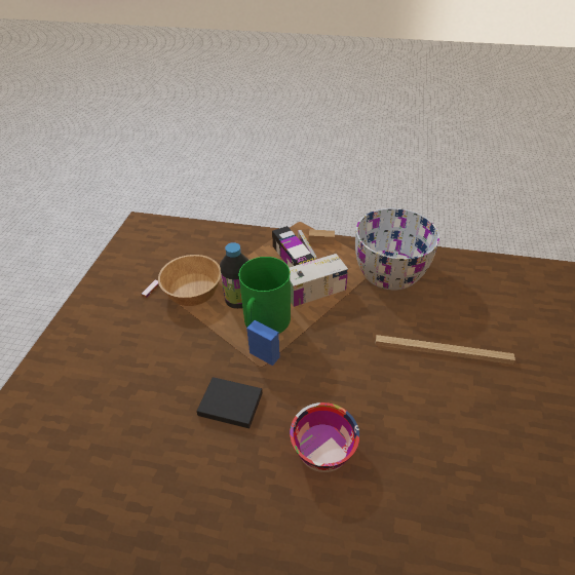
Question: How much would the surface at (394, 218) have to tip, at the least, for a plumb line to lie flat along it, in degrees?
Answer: 2°.

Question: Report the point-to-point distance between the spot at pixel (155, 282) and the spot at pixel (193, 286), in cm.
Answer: 8.8 cm.

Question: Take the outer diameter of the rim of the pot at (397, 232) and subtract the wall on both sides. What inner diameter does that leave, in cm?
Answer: 17.1 cm.

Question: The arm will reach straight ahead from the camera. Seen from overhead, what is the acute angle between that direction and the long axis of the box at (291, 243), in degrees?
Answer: 26°.

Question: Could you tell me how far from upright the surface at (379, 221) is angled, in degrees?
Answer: 3°.

